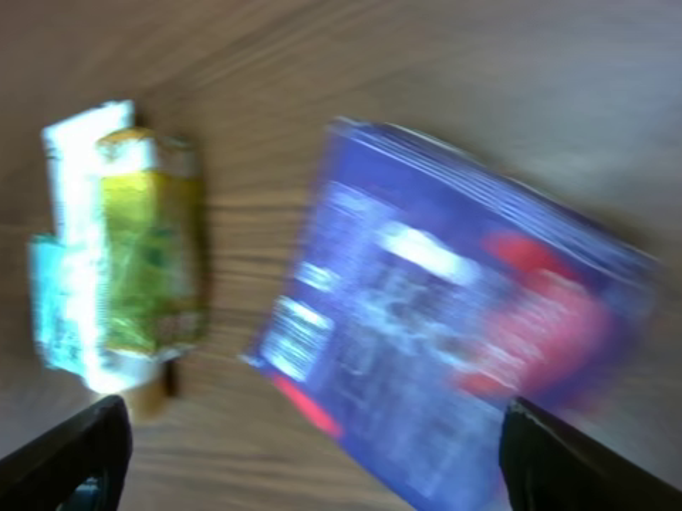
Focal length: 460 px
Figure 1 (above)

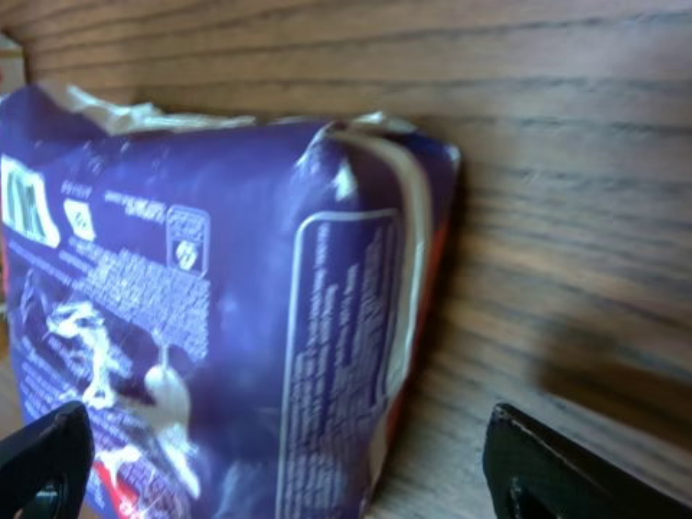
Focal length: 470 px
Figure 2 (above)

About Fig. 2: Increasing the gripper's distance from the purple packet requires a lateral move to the right.
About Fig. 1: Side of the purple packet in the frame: right.
